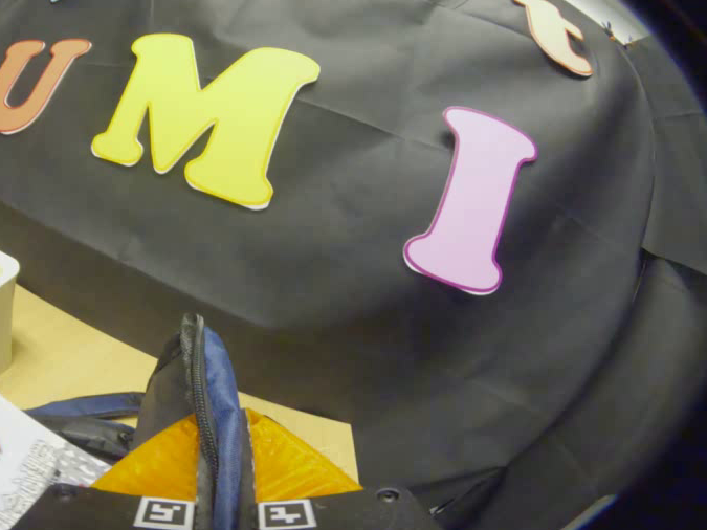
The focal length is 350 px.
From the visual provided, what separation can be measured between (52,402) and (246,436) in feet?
1.40

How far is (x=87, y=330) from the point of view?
49.3 centimetres

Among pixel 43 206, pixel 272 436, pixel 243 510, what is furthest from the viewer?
pixel 43 206

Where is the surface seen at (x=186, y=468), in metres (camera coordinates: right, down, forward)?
(-0.042, 0.068, 0.075)

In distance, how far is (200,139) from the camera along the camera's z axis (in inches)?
18.69

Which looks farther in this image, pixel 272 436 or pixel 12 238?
pixel 12 238

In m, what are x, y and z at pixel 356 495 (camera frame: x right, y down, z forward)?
(0.007, 0.063, 0.068)

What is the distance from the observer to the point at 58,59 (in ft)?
1.35

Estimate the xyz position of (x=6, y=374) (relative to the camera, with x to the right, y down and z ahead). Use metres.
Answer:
(-0.477, 0.184, 0.279)

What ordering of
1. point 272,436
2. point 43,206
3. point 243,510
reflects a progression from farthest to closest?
point 43,206
point 272,436
point 243,510

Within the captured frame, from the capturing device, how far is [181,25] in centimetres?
43.8

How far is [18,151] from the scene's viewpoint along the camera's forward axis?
42.6 centimetres

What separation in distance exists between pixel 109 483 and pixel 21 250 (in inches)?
28.78

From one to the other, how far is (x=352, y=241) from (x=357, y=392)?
11.83 inches

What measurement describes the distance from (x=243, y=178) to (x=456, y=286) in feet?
1.18

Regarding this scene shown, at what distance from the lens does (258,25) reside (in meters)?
0.45

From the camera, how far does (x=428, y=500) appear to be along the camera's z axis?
61.5 centimetres

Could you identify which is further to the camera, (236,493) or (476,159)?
(476,159)

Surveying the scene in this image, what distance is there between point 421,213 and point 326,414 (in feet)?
1.44

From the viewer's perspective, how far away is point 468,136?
476 millimetres

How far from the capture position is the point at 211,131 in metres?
0.47

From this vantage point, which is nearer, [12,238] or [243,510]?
[243,510]

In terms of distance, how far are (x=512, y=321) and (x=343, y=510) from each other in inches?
21.93
